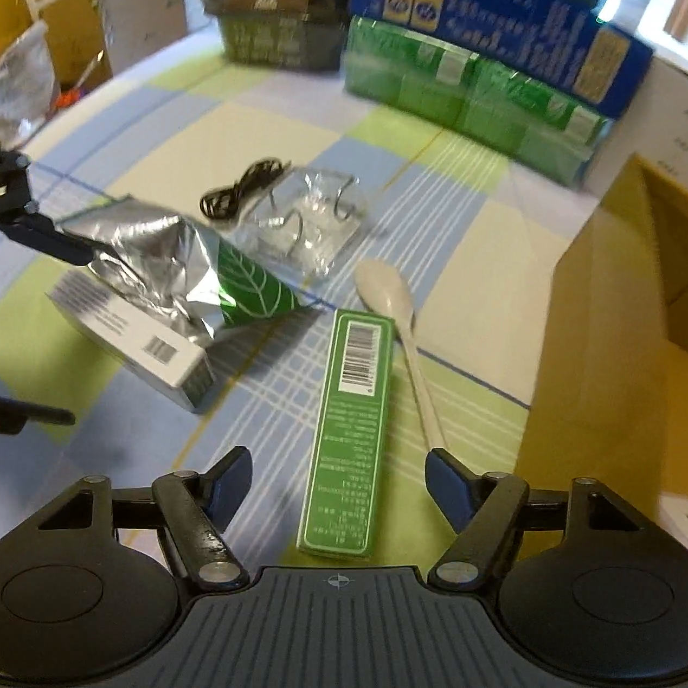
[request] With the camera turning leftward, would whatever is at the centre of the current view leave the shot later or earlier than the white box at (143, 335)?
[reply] earlier
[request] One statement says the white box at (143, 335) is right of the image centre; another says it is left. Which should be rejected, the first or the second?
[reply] the first
